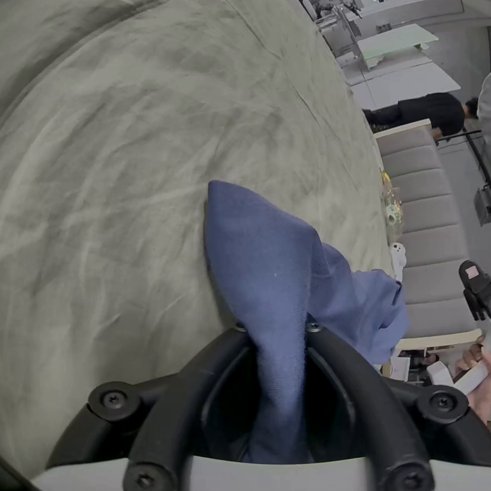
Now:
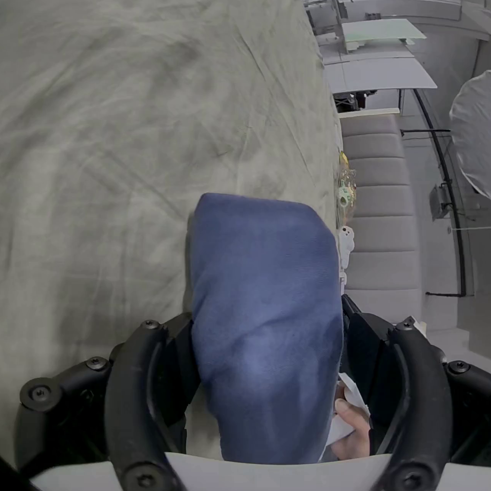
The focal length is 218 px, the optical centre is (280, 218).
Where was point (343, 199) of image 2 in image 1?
[391, 217]
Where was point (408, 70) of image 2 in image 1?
[429, 76]
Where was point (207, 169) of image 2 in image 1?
[303, 204]
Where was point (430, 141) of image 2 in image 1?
[466, 145]
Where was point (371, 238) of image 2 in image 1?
[422, 252]
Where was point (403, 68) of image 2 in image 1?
[424, 74]
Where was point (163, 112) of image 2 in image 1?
[276, 167]
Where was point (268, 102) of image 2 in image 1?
[326, 144]
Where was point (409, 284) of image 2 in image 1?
[462, 291]
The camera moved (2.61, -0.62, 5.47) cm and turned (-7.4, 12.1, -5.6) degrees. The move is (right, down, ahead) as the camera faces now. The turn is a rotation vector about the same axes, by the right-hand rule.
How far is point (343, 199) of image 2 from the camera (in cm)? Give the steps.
Same point in image 1: (391, 217)
Lens distortion: too large to triangulate
Estimated depth ≈ 73.5 cm
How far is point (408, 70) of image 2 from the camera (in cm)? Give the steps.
Same point in image 1: (429, 76)
Lens distortion: too large to triangulate
Estimated depth ≈ 224.8 cm
